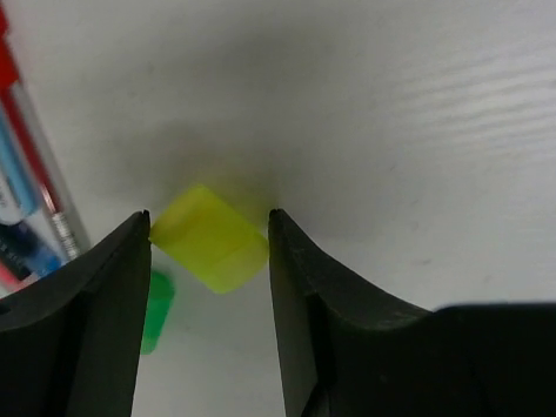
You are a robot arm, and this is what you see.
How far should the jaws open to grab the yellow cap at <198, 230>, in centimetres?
The real-world width of the yellow cap at <198, 230> is close to 2.4cm.

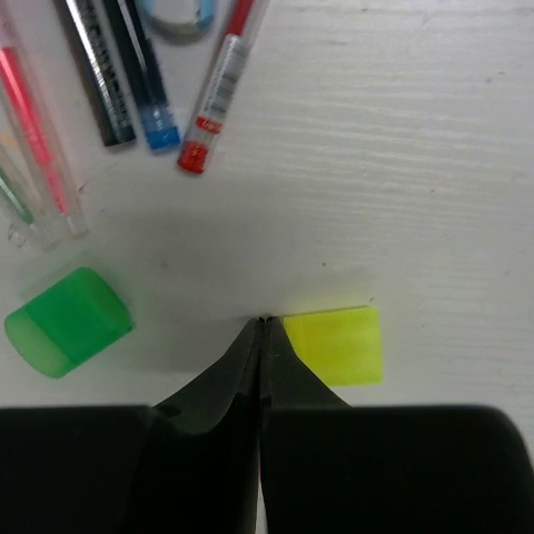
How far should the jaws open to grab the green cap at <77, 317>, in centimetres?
The real-world width of the green cap at <77, 317> is close to 3.5cm.

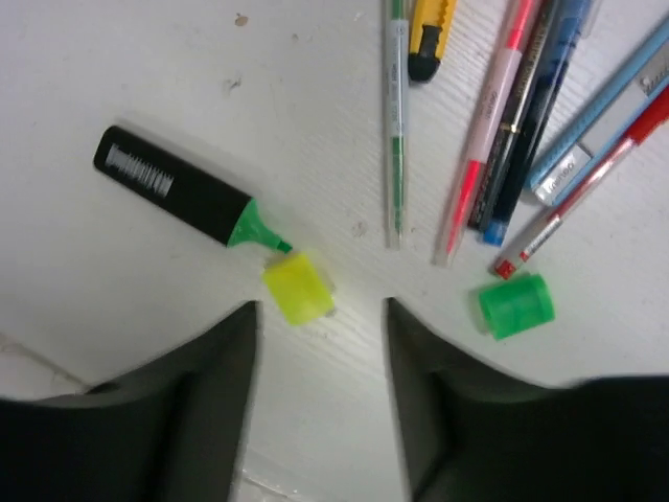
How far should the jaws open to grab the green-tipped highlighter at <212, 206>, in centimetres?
The real-world width of the green-tipped highlighter at <212, 206> is close to 2.4cm.

